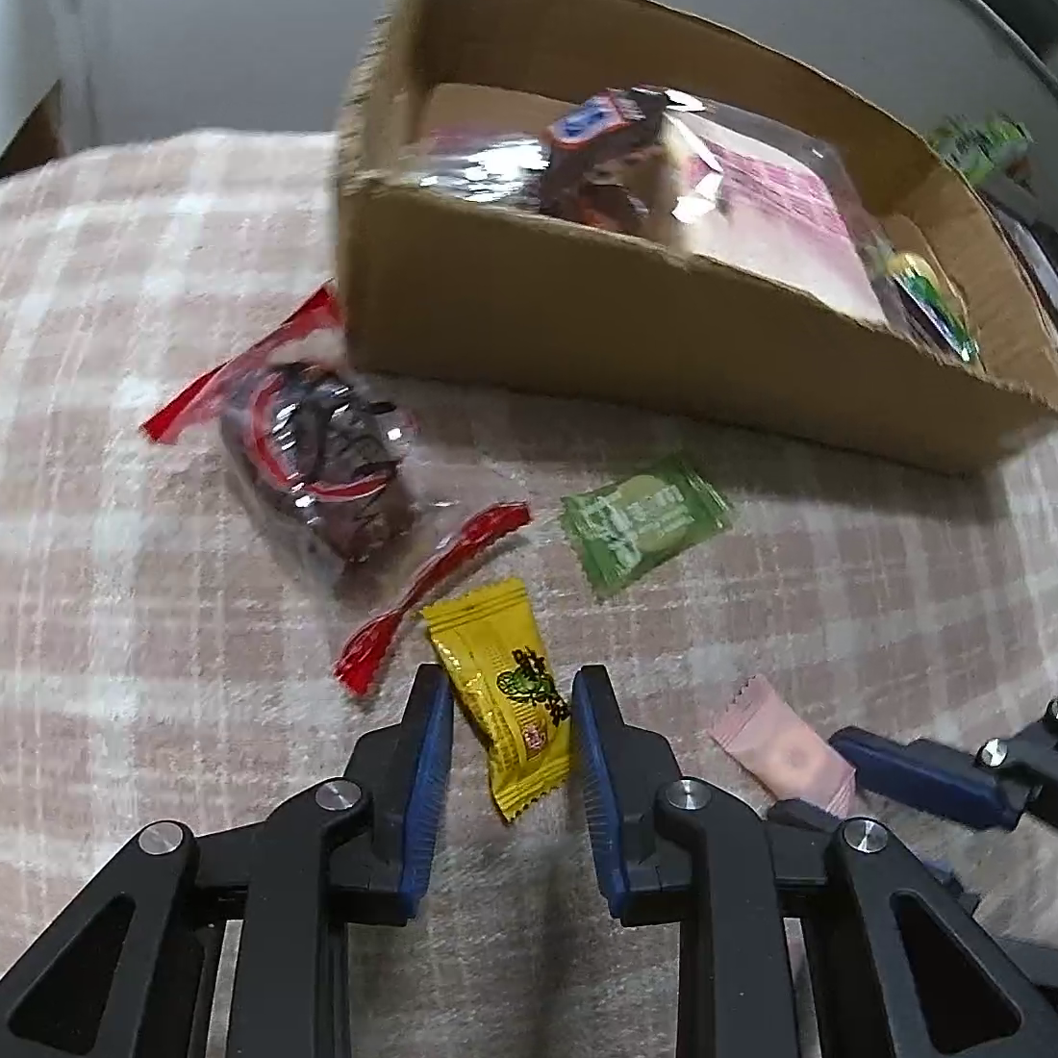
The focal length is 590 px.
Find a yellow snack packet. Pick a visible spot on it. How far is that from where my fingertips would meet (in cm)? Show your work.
Where the fingertips would meet: pixel (511, 685), depth ≈ 13.1 cm
Yellow snack packet: pixel (488, 644), depth ≈ 12.7 cm
Forward = object depth − fingertip depth = 12.7 − 13.1 = -0.4 cm
Right of the fingertips ≈ -0.5 cm
Down from the fingertips ≈ -1.0 cm
Distance = √(forward² + right² + down²) = √((-0.4)² + (-0.5)² + (-1.0)²) = 1.2 cm
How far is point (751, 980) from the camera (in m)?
0.04
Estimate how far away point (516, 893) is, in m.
0.11
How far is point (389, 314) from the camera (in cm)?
12.3
